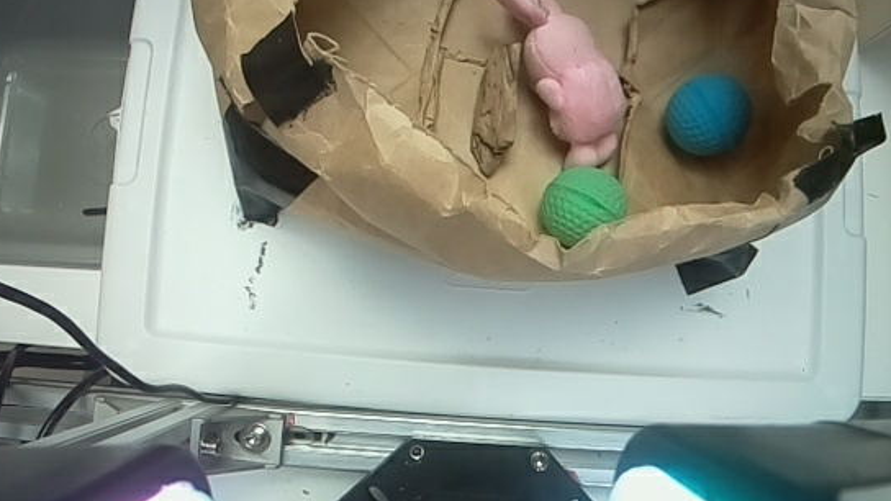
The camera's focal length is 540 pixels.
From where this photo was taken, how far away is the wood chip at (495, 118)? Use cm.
The distance between the lens and the wood chip at (495, 118) is 26.8 centimetres.

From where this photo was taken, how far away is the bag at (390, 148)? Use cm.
The distance between the lens and the bag at (390, 148) is 16.4 centimetres.

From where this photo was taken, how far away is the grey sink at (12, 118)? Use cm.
The distance between the lens and the grey sink at (12, 118) is 36.2 centimetres.

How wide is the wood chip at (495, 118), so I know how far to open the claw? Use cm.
To fit around the wood chip at (495, 118), the fingers should spread 2.0 centimetres.

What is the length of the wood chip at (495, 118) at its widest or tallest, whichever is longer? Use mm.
The overall length of the wood chip at (495, 118) works out to 65 millimetres.

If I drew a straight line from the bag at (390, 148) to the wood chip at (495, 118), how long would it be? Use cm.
The straight-line distance between the bag at (390, 148) and the wood chip at (495, 118) is 12.4 centimetres.

